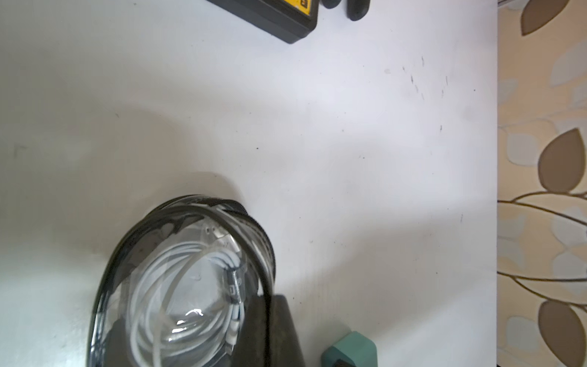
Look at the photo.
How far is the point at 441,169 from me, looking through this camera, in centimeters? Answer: 35.9 centimeters.
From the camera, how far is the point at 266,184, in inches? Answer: 7.0 inches.
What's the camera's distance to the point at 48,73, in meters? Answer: 0.099 meters.
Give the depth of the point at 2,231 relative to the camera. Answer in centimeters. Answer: 9.4 centimeters.
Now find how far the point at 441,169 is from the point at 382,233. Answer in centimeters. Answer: 15.2 centimeters.
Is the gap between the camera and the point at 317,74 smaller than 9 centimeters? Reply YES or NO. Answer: NO.
